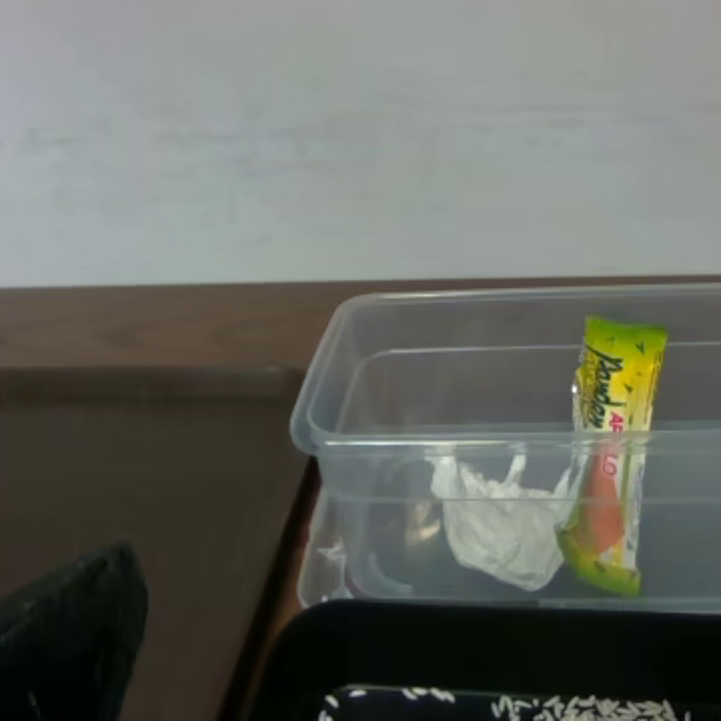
Query: How far should the hand move laterally to line up with the snack wrapper at pixel 623,351 (m)? Use signs: + is right.
Result: +0.085
Query: How deep is the snack wrapper at pixel 623,351 relative to the fingertips, in the gripper's pointing direction (m)?
Result: 0.227
